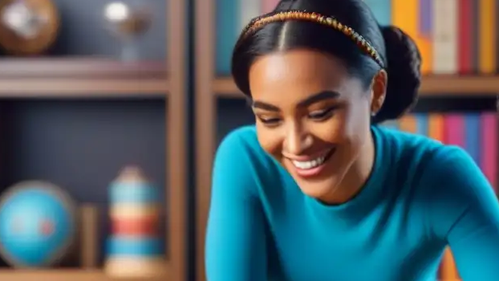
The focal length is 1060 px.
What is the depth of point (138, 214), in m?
2.76
